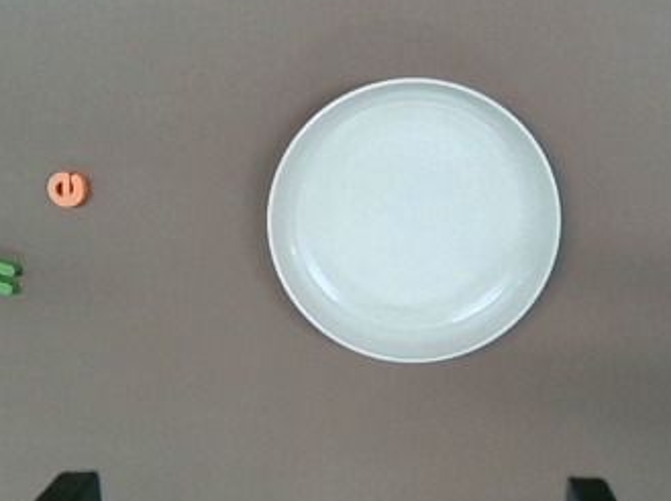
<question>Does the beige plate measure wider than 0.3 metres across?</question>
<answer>No.</answer>
